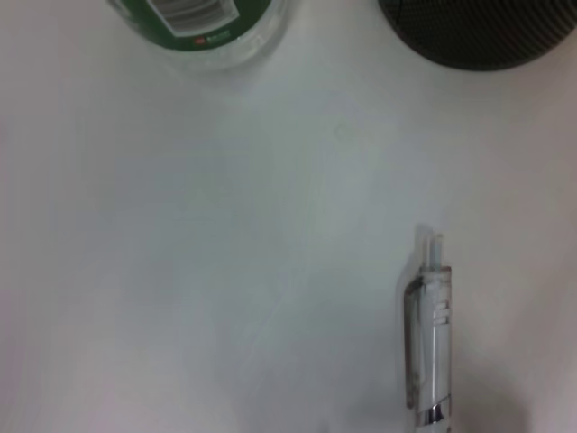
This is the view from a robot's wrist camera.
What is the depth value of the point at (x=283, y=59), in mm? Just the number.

208

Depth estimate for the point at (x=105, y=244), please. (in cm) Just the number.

21.0

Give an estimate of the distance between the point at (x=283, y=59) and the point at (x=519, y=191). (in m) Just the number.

0.099

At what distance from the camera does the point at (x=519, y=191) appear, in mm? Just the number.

194

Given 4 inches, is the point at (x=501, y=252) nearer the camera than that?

No.

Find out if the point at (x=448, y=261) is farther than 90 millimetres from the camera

Yes.

